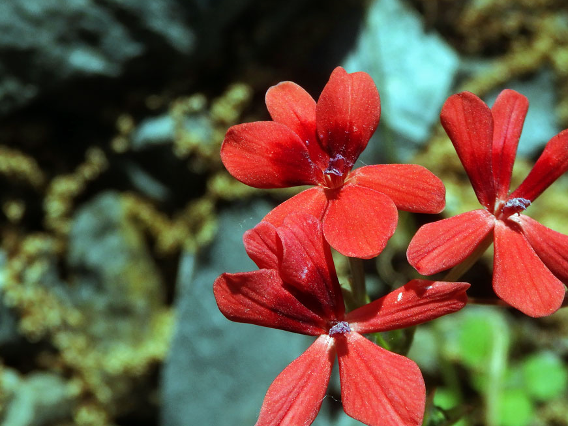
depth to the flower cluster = 84mm
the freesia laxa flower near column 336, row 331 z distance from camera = 86mm
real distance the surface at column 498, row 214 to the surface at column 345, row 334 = 20mm
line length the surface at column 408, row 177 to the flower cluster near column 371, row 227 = 7mm
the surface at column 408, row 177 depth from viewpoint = 87mm
